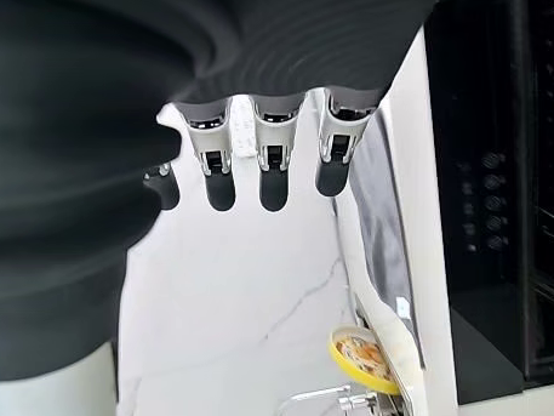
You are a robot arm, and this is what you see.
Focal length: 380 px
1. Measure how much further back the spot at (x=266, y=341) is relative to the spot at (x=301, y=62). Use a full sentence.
From the viewpoint, the spot at (x=266, y=341) is farther than the spot at (x=301, y=62) by approximately 865 mm.
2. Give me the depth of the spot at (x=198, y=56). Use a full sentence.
The spot at (x=198, y=56) sits 71 mm from the camera.
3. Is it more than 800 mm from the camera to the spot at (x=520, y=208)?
no
